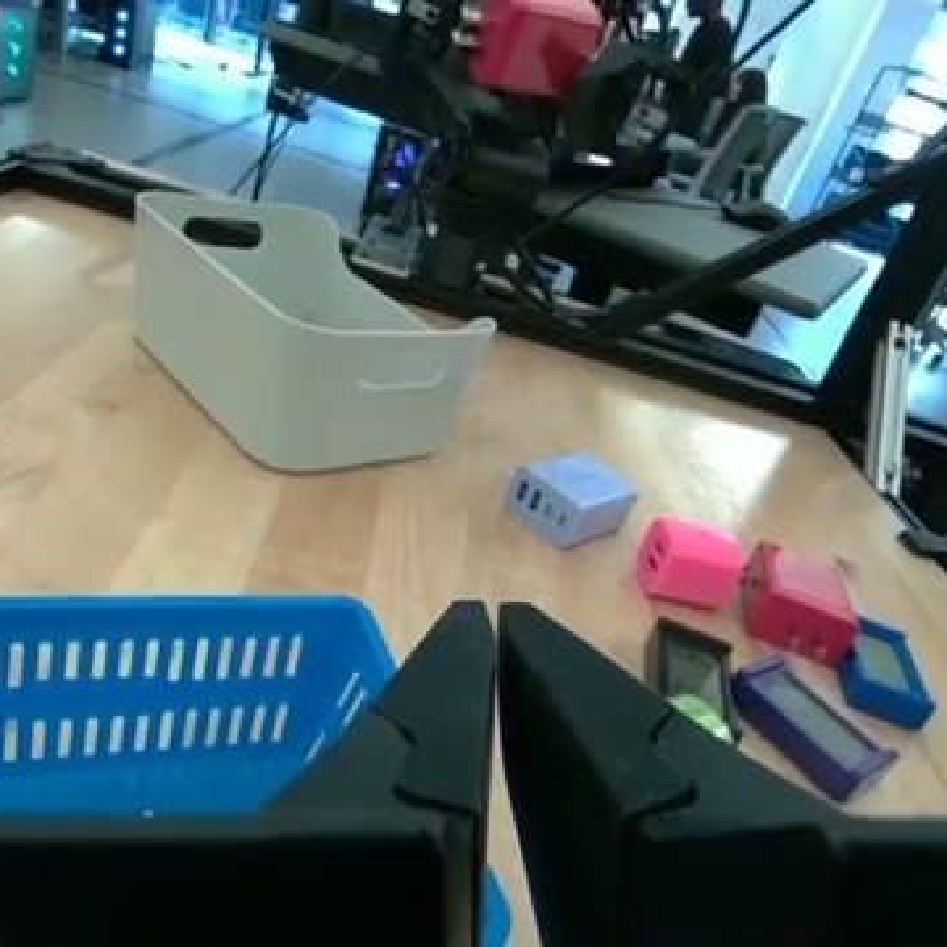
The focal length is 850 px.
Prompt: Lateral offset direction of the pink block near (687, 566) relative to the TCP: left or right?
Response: right

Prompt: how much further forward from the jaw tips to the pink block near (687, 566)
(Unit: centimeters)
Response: ~28.0 cm

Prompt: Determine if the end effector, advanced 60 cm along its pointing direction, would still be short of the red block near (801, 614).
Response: no

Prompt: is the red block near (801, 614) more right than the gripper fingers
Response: yes

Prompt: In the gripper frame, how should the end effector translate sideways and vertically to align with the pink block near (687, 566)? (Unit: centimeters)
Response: right by 12.3 cm / down by 12.6 cm

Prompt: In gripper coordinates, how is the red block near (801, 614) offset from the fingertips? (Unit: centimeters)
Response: right by 17.7 cm / down by 14.5 cm / forward by 26.8 cm

